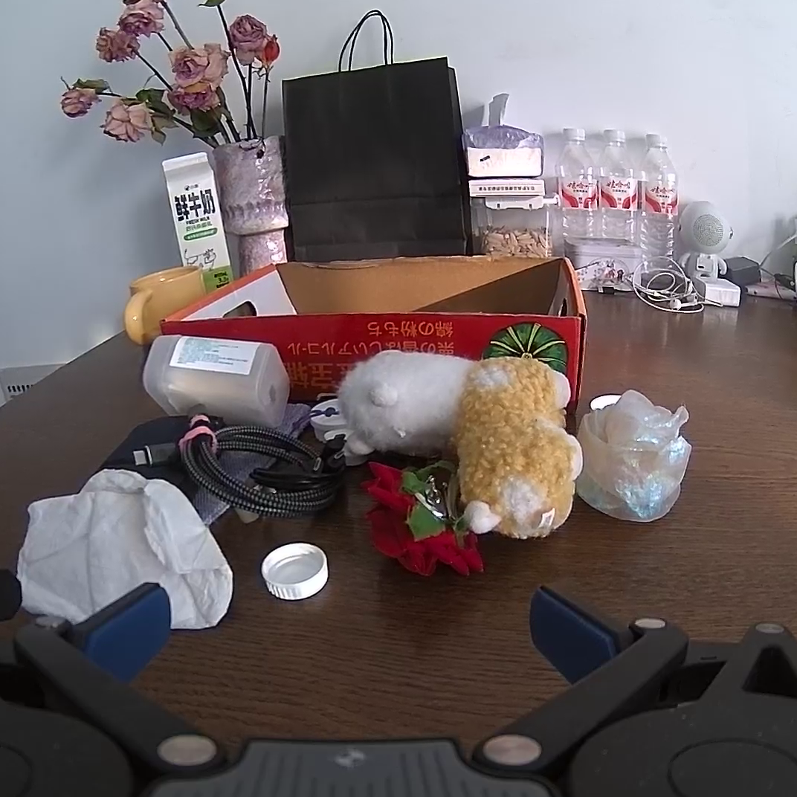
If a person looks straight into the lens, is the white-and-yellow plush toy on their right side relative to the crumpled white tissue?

no

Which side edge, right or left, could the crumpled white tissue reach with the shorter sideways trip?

left

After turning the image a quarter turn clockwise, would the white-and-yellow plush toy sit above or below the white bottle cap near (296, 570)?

below

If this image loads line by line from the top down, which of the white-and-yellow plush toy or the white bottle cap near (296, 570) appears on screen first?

the white-and-yellow plush toy

